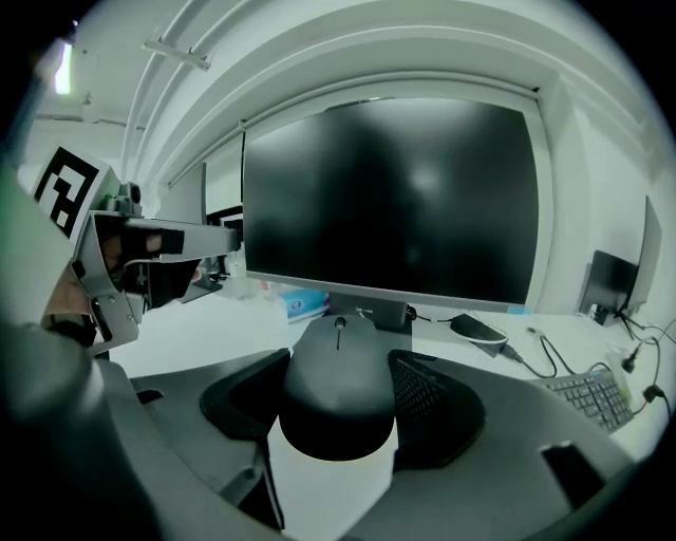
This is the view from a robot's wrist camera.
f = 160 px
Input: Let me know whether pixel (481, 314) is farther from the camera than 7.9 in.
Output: Yes.
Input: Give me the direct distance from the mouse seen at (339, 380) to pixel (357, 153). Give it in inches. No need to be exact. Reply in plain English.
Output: The distance separating the mouse seen at (339, 380) and pixel (357, 153) is roughly 10 in.
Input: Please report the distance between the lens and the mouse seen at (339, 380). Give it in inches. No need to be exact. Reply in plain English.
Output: The depth of the mouse seen at (339, 380) is 3 in.
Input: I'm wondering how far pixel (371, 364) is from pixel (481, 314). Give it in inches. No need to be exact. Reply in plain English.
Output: Taking depth into account, pixel (481, 314) and pixel (371, 364) are 18 in apart.
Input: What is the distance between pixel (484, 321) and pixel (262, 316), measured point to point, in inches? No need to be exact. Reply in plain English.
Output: The Euclidean distance from pixel (484, 321) to pixel (262, 316) measures 22 in.
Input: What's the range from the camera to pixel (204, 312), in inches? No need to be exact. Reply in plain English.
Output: The camera depth at pixel (204, 312) is 15 in.
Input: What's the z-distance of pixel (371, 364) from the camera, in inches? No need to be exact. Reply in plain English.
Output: From the lens, pixel (371, 364) is about 3 in away.
